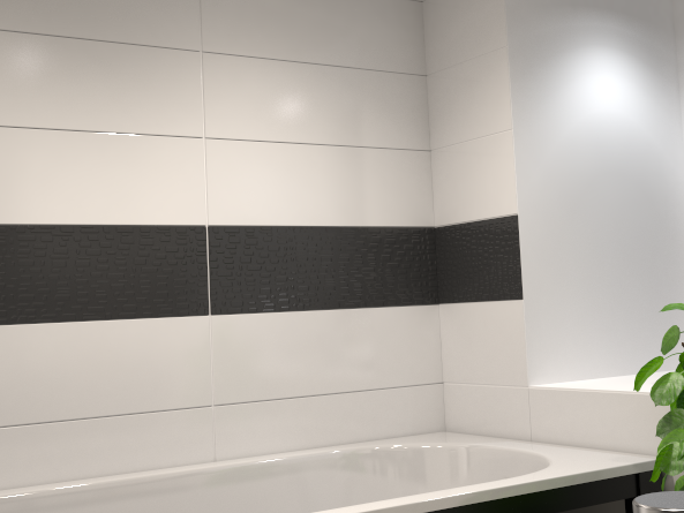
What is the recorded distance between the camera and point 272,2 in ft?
11.2

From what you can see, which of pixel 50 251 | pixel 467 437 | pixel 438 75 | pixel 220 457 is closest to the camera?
pixel 50 251

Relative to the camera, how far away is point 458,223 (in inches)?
141

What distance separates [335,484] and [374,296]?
65cm

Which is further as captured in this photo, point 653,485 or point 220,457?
point 220,457

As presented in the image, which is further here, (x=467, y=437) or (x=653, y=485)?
(x=467, y=437)

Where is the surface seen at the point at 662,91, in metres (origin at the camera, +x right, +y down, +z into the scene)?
(1.19, -0.61, 3.74)

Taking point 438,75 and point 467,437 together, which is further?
point 438,75

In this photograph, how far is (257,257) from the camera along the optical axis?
331 cm

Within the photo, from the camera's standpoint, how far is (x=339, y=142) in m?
3.51

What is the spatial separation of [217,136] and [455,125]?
0.86 metres

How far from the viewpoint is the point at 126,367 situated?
3.06m

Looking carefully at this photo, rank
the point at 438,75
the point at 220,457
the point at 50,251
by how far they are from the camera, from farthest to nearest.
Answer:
the point at 438,75, the point at 220,457, the point at 50,251

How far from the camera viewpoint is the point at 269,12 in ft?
11.2

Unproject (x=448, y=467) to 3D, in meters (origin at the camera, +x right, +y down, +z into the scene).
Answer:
(0.34, 0.68, 3.30)

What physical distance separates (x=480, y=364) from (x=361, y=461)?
53cm

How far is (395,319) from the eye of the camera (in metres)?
3.58

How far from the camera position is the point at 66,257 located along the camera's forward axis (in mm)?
2992

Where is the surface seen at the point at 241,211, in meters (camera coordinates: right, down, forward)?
(-0.32, -0.15, 3.30)

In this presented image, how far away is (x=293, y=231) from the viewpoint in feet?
11.1

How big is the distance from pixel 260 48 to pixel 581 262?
130 cm

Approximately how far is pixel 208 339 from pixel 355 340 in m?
0.54

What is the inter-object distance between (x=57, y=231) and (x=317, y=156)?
36.3 inches
